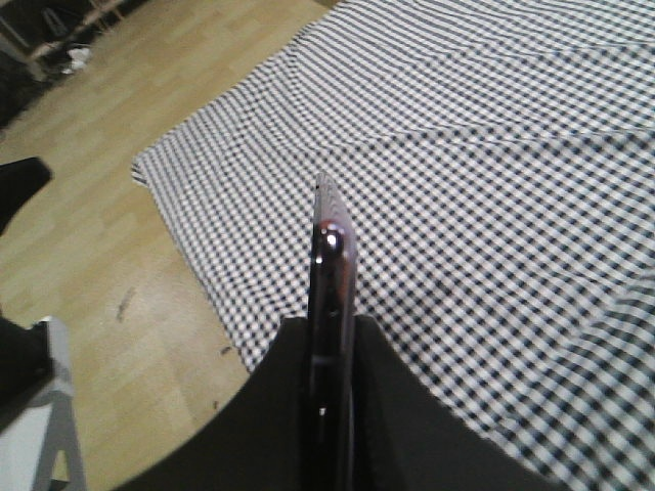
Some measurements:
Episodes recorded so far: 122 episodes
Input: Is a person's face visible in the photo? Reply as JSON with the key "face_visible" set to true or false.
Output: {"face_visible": false}
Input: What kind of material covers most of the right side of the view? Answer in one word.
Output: Cloth
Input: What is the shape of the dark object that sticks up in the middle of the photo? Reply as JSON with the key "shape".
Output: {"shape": "long and narrow with a tapered tip"}
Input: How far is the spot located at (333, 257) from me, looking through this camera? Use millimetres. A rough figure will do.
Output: 109
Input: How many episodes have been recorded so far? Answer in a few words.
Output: 122 episodes
